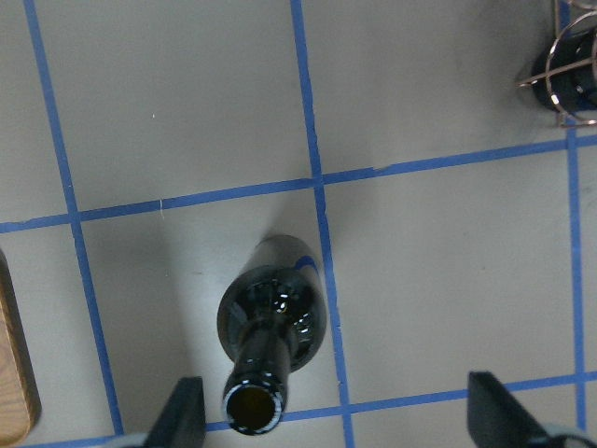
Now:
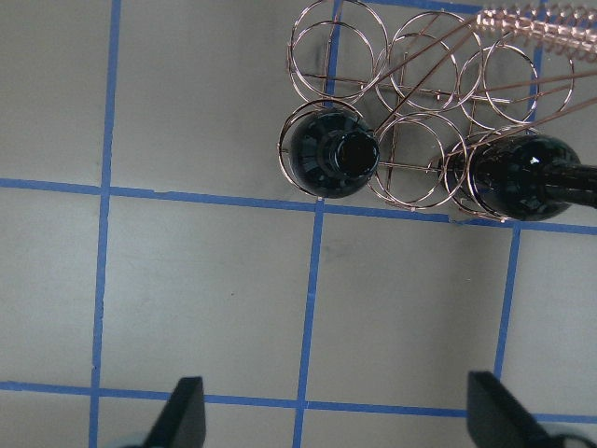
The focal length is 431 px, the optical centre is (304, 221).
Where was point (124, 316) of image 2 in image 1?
[365, 318]
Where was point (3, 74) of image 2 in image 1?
[176, 70]
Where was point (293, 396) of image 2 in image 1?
[571, 369]
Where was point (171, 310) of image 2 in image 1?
[416, 300]
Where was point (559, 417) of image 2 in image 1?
out of view
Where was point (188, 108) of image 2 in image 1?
[397, 60]
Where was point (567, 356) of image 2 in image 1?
out of view
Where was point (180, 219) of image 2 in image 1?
[409, 194]
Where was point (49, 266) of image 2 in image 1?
hidden
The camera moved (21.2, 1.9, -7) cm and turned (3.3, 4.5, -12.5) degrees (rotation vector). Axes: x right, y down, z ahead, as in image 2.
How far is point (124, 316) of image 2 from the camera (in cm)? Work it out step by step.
In image 1: (365, 318)
Lens distortion: small
Corrected for the turn = (365, 318) rotated by (-3.3, -4.5, 12.5) degrees = (306, 351)
Disparity in x = 306 − 124 = 182 px
Pixels from centre = 306 − 304 = 2 px
Depth = (focal length × move right − pixels from centre × move ahead) / disparity = (431 × 21.2 − 2 × (-7)) / 182 = (9137.2 − (-14)) / 182 = 9151.2 / 182 = 50.3 cm
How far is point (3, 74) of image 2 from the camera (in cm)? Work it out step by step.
In image 1: (176, 70)
Lens distortion: small
Corrected for the turn = (176, 70) rotated by (-3.3, -4.5, 12.5) degrees = (175, 66)
Disparity in x = 175 − 3 = 172 px
Pixels from centre = 175 − 304 = -129 px
Depth = (focal length × move right − pixels from centre × move ahead) / disparity = (431 × 21.2 − (-129) × (-7)) / 172 = (9137.2 − 903) / 172 = 8234.2 / 172 = 47.9 cm
